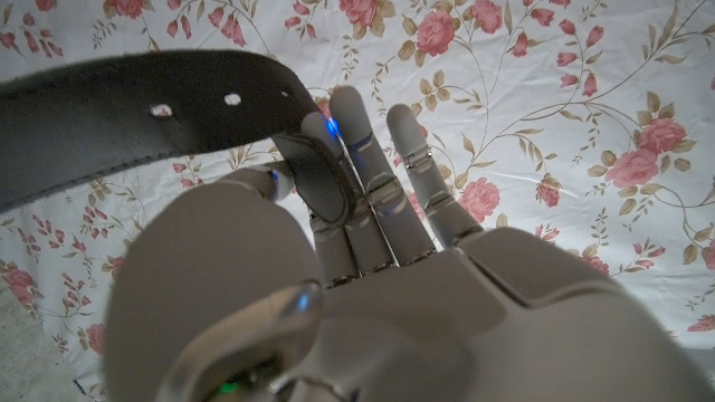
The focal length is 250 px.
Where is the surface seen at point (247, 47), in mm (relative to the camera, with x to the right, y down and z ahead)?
(-150, -211, 358)

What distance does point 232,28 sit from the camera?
1.154 ft

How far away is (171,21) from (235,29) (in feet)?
0.310

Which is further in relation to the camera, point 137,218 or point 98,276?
point 98,276

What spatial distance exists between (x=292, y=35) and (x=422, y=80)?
192mm

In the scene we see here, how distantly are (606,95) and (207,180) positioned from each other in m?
0.600

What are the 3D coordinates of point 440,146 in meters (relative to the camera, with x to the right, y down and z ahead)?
(0.132, -0.083, 0.371)

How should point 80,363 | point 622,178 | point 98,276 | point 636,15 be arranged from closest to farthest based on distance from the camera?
point 636,15 → point 622,178 → point 98,276 → point 80,363

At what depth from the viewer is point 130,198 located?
45.1 centimetres

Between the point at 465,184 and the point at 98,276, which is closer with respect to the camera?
the point at 465,184

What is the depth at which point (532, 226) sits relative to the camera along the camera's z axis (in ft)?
1.277

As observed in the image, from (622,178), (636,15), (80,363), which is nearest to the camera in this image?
(636,15)

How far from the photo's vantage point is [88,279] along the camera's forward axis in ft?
1.711

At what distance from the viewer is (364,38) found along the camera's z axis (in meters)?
0.341

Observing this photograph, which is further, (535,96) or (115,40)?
(115,40)

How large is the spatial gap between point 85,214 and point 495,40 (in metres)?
0.740

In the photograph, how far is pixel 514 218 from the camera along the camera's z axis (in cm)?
38.8

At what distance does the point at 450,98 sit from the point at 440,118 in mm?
27

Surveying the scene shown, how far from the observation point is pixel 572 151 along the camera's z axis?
13.96 inches

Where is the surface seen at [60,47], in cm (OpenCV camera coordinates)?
(-44.4, -22.4, 38.0)

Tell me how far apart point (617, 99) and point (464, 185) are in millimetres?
215

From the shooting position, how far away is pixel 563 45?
324mm

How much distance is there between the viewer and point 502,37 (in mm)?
327
